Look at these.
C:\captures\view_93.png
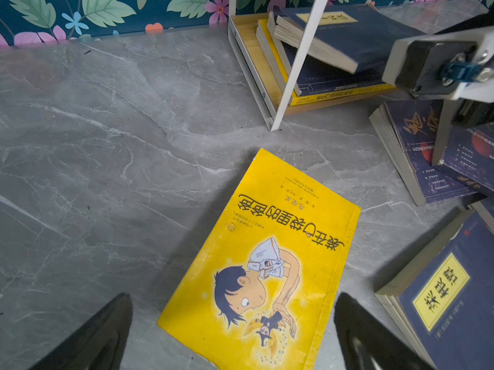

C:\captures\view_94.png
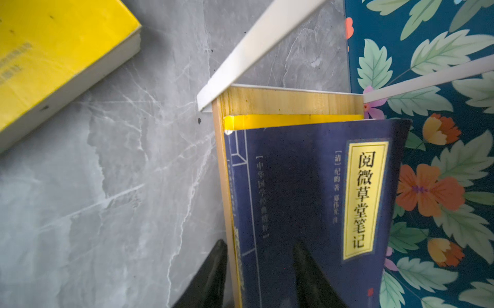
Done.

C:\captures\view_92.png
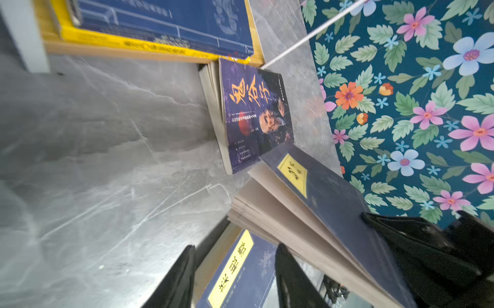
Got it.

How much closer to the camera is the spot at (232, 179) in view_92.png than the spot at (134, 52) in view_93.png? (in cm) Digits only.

6.9

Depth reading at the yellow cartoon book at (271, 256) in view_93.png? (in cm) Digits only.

22.2

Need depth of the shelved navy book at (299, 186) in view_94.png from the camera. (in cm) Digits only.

11.2

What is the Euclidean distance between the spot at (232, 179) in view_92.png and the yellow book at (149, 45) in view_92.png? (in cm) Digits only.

18.2

